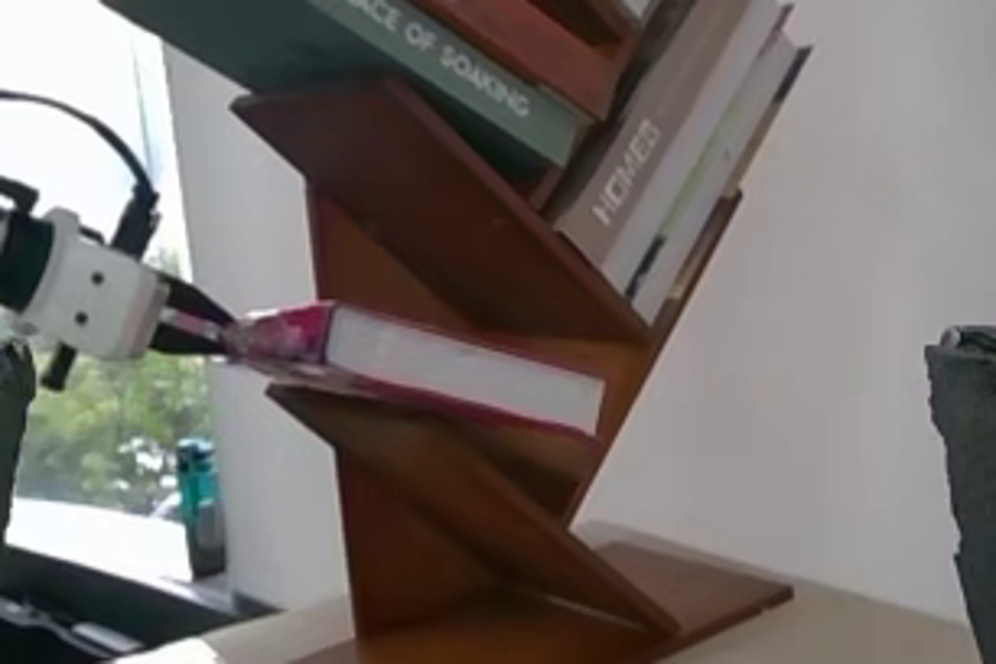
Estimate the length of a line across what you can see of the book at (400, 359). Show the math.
Physical span ≈ 17.9 cm
Edges: (231, 328), (602, 397)
Apparent span = √((602 − 231)² + (397 − 328)²) = 377 px
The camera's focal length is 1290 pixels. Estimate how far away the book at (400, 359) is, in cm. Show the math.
Depth = focal length × physical span ÷ apparent span = 1290 × 17.9 ÷ 377 = 61.2 cm
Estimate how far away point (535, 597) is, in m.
0.80
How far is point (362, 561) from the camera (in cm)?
78.7
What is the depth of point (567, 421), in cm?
60.4
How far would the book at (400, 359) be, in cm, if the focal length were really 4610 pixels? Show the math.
Depth = focal length × physical span ÷ apparent span = 4610 × 17.9 ÷ 377 = 218.9 cm
